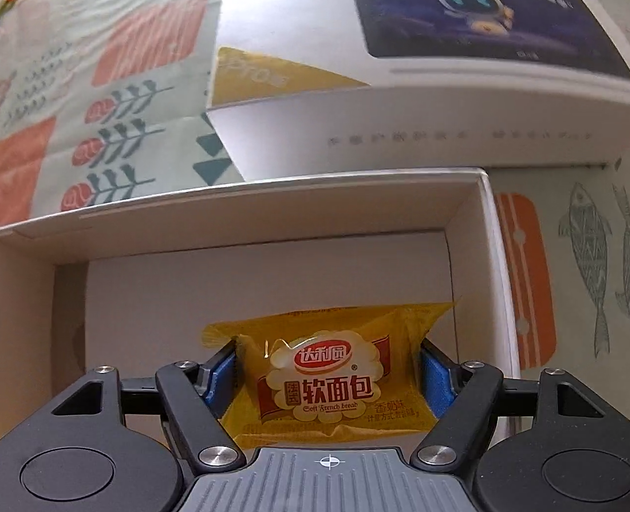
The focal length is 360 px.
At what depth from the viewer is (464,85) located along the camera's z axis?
134 mm

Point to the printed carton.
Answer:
(432, 73)

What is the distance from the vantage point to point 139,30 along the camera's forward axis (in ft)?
0.869

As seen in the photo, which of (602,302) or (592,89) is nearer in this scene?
(592,89)

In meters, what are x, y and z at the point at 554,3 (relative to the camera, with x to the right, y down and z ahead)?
(0.143, -0.155, 0.149)

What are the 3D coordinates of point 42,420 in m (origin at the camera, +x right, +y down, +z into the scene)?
(-0.058, 0.034, 0.056)

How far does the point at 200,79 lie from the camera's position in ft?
0.775

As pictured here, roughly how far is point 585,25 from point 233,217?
23.2cm

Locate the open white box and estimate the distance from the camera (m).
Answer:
[235,216], 0.159 m

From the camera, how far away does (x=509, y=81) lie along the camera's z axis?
0.436ft

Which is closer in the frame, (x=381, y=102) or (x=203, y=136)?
(x=381, y=102)

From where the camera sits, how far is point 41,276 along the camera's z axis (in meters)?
0.183

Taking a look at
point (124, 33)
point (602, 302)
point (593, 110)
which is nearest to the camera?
point (593, 110)

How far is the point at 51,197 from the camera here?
8.81 inches

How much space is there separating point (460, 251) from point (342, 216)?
5.5 cm

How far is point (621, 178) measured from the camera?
189 mm

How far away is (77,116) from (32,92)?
106 mm

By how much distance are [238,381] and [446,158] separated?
0.499ft

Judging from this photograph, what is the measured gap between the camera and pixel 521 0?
150 millimetres
